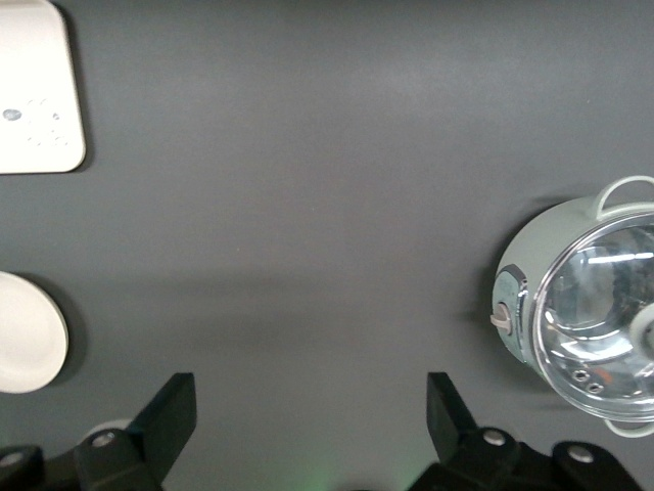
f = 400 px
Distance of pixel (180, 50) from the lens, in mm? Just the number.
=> 521
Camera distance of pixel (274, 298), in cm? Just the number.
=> 59.0
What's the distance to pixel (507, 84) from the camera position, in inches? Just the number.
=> 19.9
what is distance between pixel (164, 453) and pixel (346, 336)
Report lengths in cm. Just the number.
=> 48.3
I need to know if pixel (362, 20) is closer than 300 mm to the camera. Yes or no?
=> no
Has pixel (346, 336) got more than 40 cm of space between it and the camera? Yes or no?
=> yes
